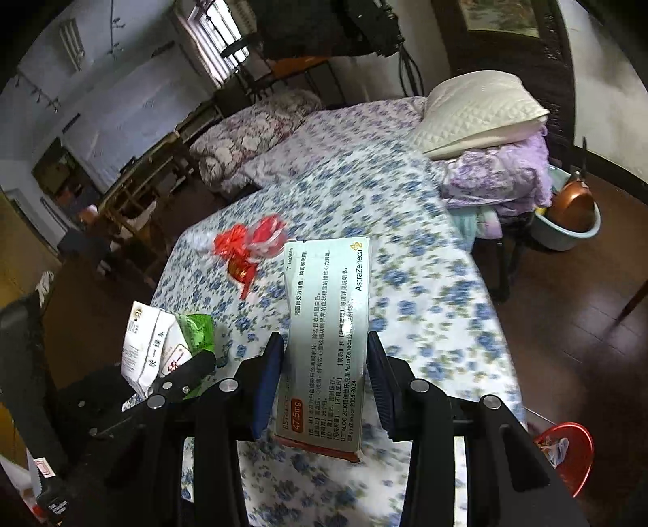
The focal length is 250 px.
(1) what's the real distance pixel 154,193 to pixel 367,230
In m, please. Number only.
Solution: 2.861
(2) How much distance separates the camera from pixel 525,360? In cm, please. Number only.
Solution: 48.8
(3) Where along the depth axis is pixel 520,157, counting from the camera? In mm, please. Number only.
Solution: 304
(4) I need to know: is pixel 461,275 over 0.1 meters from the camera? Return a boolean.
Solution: true
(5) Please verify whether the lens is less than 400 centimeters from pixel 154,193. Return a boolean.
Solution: true
